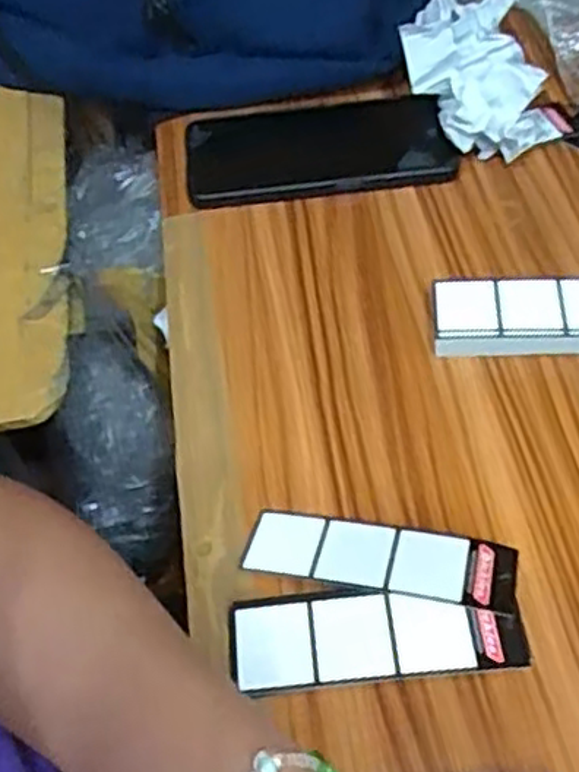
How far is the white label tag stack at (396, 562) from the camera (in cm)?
38.5
